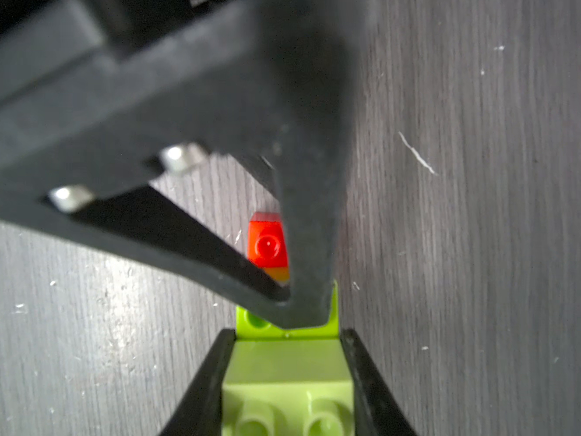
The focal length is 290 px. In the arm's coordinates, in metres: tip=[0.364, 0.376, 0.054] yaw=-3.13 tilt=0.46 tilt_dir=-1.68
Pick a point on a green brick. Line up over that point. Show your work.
Green brick: at (289, 389)
Going straight down, the gripper lands at: (300, 343)
Error right in the picture ≈ -0.004 m
Error up in the picture ≈ 0.002 m
Picture right, in the arm's axes = (cos(yaw), sin(yaw)) = (cos(-3.13), sin(-3.13)) = (-1.000, -0.012)
Picture up, in the arm's axes = (-sin(yaw), cos(yaw)) = (0.012, -1.000)
Move = error right · picture right + error up · picture up = -0.004 · (-1.000, -0.012) + 0.002 · (0.012, -1.000) = (0.004, -0.002) m
New position = tip + move = (0.364, 0.376) + (0.004, -0.002) = (0.368, 0.374) m
Distance to move = √(0.004² + (-0.002)²) = 0.004 m
Lined up before moving (within 0.02 m)? 0.004 < 0.02, so yes
